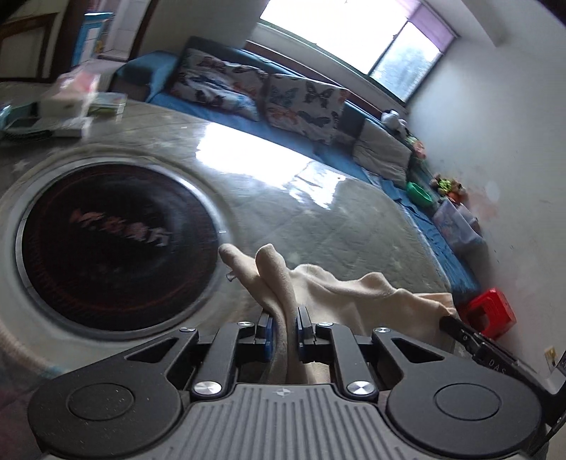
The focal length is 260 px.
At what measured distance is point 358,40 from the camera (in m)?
2.063

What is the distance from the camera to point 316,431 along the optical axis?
0.164ft

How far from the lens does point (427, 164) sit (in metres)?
2.356

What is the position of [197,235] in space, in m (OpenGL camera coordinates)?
(-0.095, 0.015, -0.274)

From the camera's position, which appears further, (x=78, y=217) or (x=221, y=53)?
(x=221, y=53)

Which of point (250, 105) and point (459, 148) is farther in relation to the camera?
point (459, 148)

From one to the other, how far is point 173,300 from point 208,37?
2.013m

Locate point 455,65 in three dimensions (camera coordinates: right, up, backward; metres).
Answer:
(1.951, 2.101, -1.947)

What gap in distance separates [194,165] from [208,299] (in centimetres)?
21.8

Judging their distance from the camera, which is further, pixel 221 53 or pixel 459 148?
pixel 459 148

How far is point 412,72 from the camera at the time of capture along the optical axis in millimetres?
2344

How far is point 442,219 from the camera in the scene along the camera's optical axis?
6.038ft

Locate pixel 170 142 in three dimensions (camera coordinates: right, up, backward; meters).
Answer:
(-0.181, 0.170, -0.363)

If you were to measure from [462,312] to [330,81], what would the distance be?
2313 mm

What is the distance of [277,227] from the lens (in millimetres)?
348

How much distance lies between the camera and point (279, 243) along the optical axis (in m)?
0.328

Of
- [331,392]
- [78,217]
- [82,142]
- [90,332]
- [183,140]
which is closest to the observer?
[331,392]

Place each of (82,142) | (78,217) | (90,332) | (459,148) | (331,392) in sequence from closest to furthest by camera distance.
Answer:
(331,392), (90,332), (78,217), (82,142), (459,148)

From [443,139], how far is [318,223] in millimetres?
2618

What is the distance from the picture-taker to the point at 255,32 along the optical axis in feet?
5.986

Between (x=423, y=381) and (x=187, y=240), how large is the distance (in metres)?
0.252

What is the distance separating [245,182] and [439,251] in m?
1.638

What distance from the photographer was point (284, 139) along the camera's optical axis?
1.550 meters
